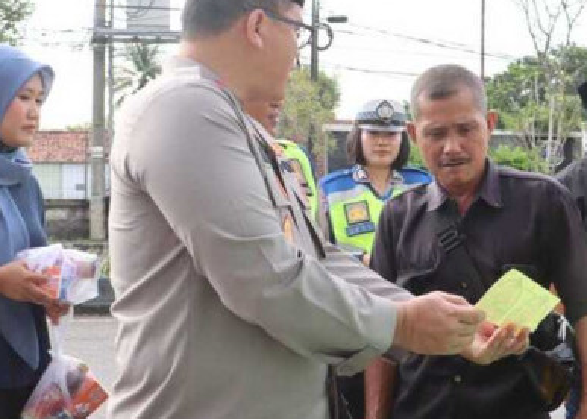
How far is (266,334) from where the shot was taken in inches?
75.8

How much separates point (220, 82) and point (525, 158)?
74.3ft

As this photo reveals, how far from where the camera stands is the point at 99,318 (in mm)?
10413

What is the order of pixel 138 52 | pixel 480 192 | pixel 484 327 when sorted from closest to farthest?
1. pixel 484 327
2. pixel 480 192
3. pixel 138 52

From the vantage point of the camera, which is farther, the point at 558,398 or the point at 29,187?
the point at 29,187

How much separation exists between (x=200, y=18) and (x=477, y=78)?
3.19 feet

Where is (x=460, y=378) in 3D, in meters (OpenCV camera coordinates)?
(0.42, 0.43, 2.66)

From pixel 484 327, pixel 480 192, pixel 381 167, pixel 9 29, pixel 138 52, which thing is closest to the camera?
pixel 484 327

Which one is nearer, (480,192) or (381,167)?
(480,192)

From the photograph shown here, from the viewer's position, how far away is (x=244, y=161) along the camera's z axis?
73.2 inches

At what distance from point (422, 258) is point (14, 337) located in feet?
3.72

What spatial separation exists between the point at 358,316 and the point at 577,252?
3.51ft

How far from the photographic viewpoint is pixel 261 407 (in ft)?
6.33

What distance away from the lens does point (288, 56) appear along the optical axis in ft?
6.86

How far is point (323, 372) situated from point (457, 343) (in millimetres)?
279

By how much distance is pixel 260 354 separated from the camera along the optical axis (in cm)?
192

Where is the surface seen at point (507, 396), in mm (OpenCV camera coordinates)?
(539, 472, 2629)

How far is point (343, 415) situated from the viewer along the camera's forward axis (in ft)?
7.36

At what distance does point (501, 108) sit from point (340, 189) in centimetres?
4412

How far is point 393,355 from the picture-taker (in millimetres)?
2353

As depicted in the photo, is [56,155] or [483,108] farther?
[56,155]

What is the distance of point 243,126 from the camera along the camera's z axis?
1.94 metres

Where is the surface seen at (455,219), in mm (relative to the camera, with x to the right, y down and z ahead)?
(430, 26, 2774)
